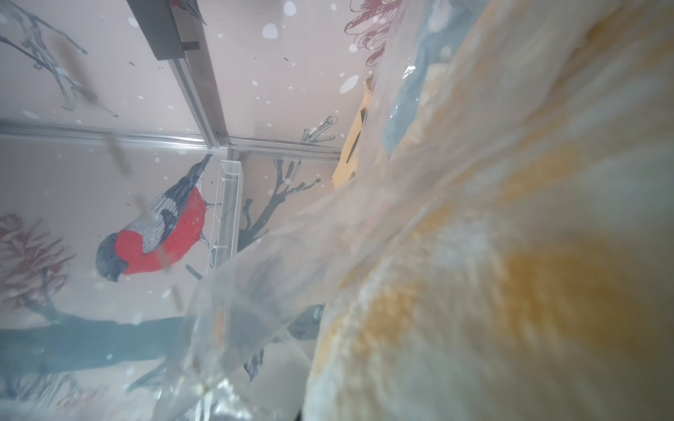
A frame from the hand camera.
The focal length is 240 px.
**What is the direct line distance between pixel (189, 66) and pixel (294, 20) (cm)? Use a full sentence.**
The Euclidean distance from pixel (189, 66) to pixel (294, 20) measures 23 cm.

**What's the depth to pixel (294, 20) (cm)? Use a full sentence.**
From the lens, pixel (294, 20) is about 46 cm away.

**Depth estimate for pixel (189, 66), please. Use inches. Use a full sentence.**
The camera sees pixel (189, 66) at a depth of 19 in.

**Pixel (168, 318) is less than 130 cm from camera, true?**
yes

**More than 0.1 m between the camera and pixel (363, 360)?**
no

